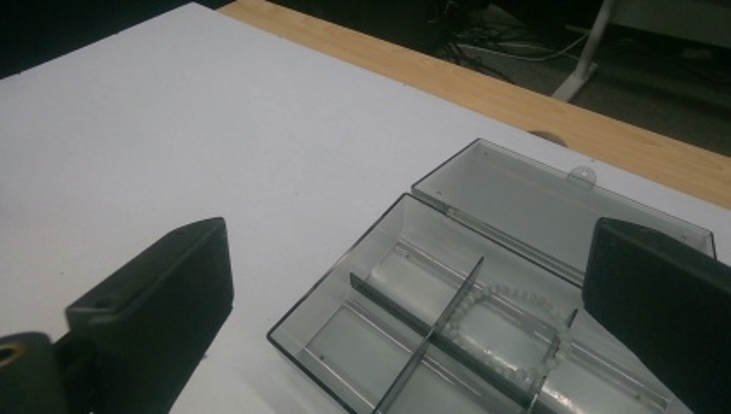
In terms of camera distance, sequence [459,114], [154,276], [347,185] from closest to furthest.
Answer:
[154,276], [347,185], [459,114]

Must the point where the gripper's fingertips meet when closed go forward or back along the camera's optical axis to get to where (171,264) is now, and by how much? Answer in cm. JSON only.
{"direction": "back", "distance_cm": 4.4}

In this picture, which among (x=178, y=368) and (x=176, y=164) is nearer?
(x=178, y=368)

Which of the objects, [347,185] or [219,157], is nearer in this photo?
[347,185]

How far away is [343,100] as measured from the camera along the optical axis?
1.290 feet

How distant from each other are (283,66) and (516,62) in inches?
65.03

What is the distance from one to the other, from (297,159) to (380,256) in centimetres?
13.4

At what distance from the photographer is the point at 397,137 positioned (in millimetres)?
351

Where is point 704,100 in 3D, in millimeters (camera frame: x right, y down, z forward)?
(1375, -429, 1510)

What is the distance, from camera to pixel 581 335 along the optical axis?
0.219 meters

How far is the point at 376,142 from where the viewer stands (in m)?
0.348

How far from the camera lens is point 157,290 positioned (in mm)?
64

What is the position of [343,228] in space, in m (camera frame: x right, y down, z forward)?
(-0.016, 0.017, 0.285)

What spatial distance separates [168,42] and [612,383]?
59.1 cm

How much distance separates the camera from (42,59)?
0.492m

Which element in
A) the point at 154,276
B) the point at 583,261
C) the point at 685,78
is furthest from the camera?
the point at 685,78

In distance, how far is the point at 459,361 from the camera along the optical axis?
0.698 ft

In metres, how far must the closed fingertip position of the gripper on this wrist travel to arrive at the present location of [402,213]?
0.140

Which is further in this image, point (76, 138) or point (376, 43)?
point (376, 43)

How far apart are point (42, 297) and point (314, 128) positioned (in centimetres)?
24.8

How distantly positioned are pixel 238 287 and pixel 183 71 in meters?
0.318

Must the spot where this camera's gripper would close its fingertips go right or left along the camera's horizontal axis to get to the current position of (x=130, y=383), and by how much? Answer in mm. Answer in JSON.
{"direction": "left", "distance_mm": 46}

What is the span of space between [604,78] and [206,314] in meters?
1.993

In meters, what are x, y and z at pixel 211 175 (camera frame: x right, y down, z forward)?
(-0.135, -0.028, 0.330)

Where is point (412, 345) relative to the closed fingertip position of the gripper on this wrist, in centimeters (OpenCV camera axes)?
(1.9, 7.6, 10.9)

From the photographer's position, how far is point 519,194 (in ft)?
0.982

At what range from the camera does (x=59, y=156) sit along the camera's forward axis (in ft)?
1.160
